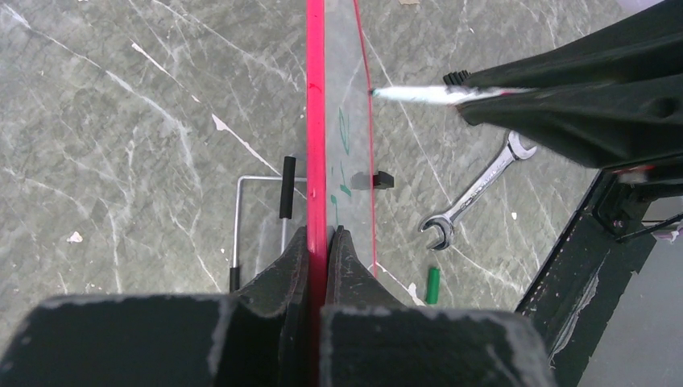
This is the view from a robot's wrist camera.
Prompt: distance from camera to the spot at pixel (412, 72) (cm)? Tell me briefly.
Response: The camera is 45.1 cm from the spot at pixel (412, 72).

Prompt: Is the spot at pixel (605, 80) nearer to the point the photo was taken from than the spot at pixel (312, 231)? (yes/no)
Response: No

Prompt: does the spot at pixel (76, 127) sit further than 10 cm away from the lens
(yes/no)
Response: Yes

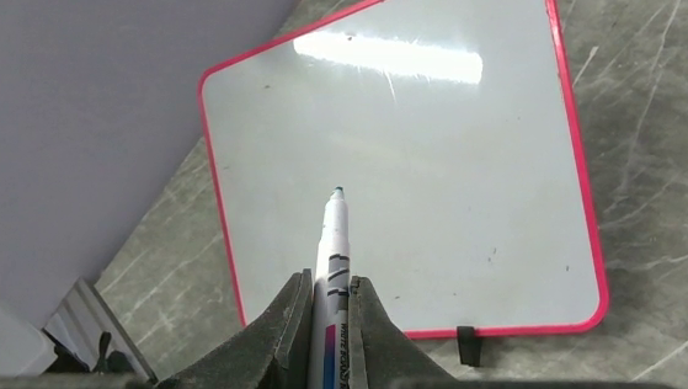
Prompt: distance from camera to the spot at pixel (166, 239) (cm)? Tell me briefly.
Response: The camera is 75.6 cm from the spot at pixel (166, 239).

Prompt: Is the spot at pixel (462, 265) nearer to the point the photo was taken from than the spot at pixel (161, 282)? (yes/no)
Response: Yes

Prompt: does the spot at pixel (476, 104) sit further than 70 cm away from the lens
(yes/no)
Response: No

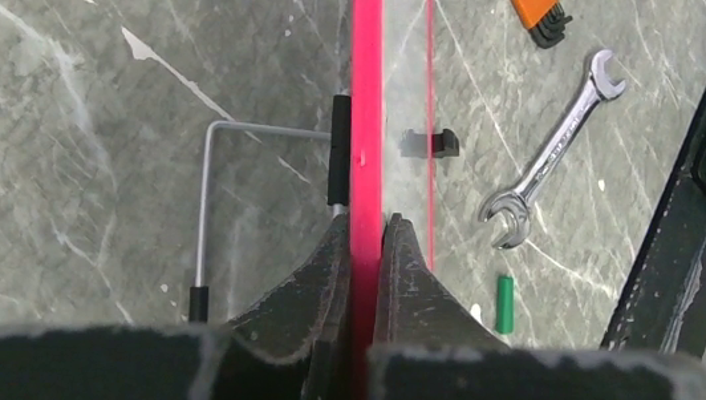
Prompt: distance from camera to the spot at pixel (576, 124) (cm)? Tell me briefly.
Response: The camera is 47.9 cm from the spot at pixel (576, 124).

Prompt: Is the spot at pixel (120, 219) nearer to the point the photo was taken from than the spot at pixel (443, 12)? (yes/no)
Response: Yes

Prompt: does the spot at pixel (571, 44) sit further than 30 cm away from the lens
(yes/no)
Response: Yes

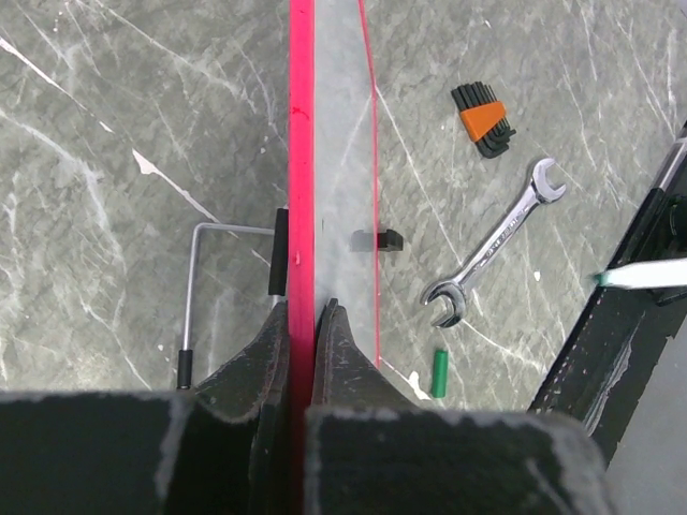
Prompt: distance from camera to the spot at pixel (624, 379) (cm)? Tell me briefly.
Response: The camera is 51.9 cm from the spot at pixel (624, 379).

Prompt: Is the spot at pixel (634, 209) nearer to the point the photo was taken from than the spot at pixel (137, 352)? (yes/no)
Response: No

Prompt: does the spot at pixel (661, 373) sit further than 81 cm away from the lens
(yes/no)
Response: No

